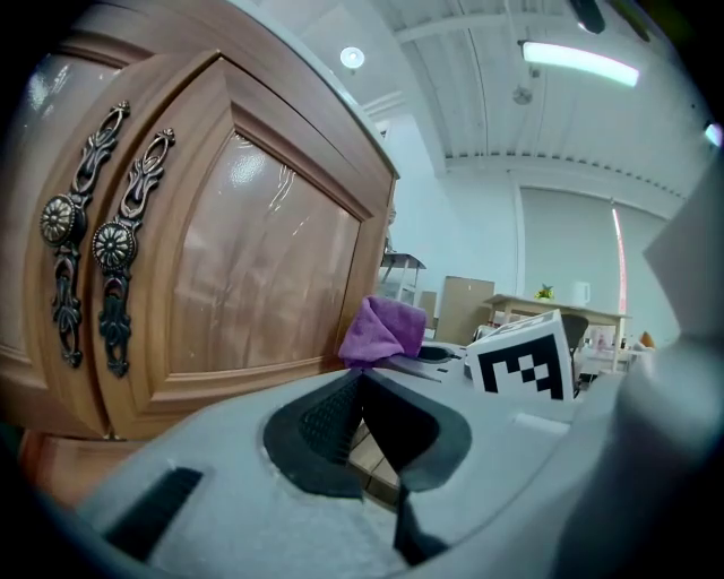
**Any idea how far the cloth at (384, 331) is from point (312, 205)?**
0.15 metres

**Compare the depth of the cloth at (384, 331) and point (312, 205). Which is farther?**
the cloth at (384, 331)

**Quick sanity check: point (474, 305) more than 0.76 metres out from the camera? Answer yes or no.**
yes

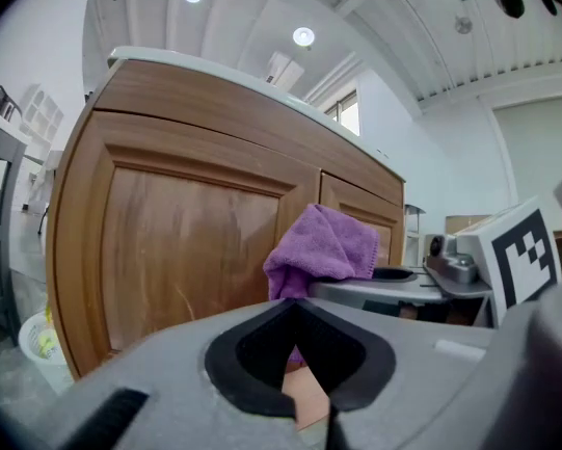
**Any idea how far the cloth at (321, 250) is from the cabinet at (191, 250)?**
0.12 metres

**Compare the depth of point (160, 190) and point (382, 285). Which is farther?**
point (160, 190)

**Quick sanity check: the cabinet at (191, 250) more than 0.06 metres out from the camera? Answer yes or no.**
yes

